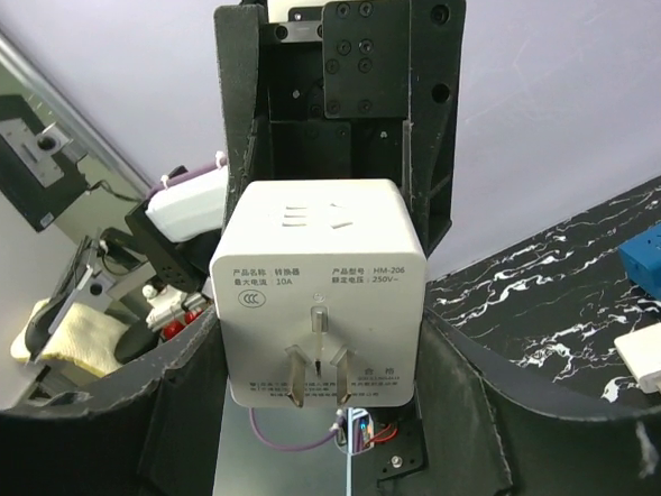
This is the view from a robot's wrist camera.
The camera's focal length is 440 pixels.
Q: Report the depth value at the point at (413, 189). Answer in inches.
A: The camera is 6.5 in from the point at (413, 189).
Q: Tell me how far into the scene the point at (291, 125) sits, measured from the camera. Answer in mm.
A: Around 214 mm.
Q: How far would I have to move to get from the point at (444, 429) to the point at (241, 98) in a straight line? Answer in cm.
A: Roughly 15.1 cm in a straight line.
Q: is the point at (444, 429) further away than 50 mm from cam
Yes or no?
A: Yes
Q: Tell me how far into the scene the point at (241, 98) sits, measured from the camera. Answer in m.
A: I'd say 0.189 m.
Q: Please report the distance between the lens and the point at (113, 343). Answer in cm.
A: Depth: 220.0 cm.
